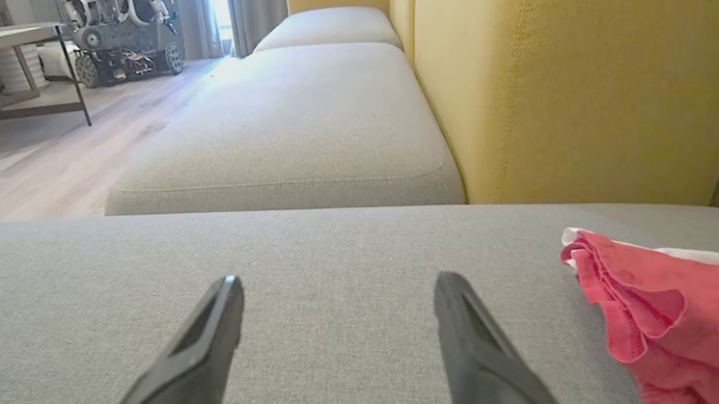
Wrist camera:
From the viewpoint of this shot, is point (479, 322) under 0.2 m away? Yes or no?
yes
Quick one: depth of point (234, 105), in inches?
It's about 38.4 in away.
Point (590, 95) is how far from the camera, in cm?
Somewhere near 59.0 cm.
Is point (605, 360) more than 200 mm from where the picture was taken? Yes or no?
yes
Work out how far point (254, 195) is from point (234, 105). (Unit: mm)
Around 348 mm, point to point.
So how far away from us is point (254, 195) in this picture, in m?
0.698 m or so.
